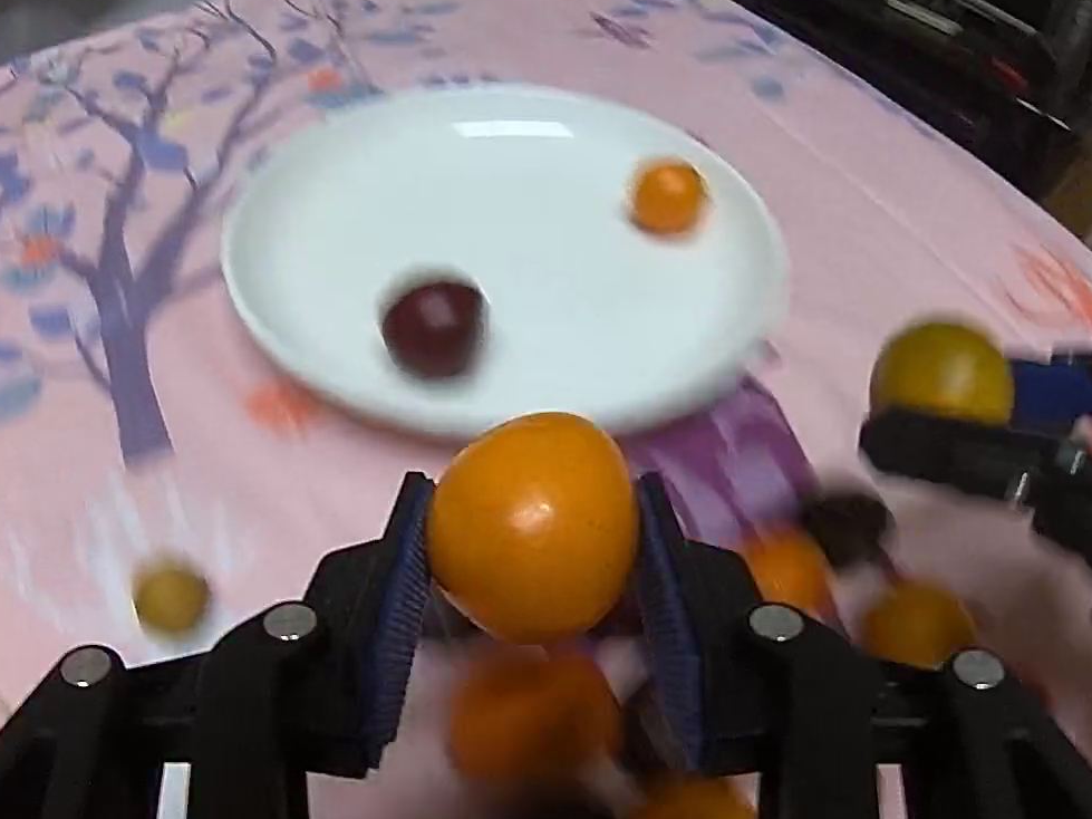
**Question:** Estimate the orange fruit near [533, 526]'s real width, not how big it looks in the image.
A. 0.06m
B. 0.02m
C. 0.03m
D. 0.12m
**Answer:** C.

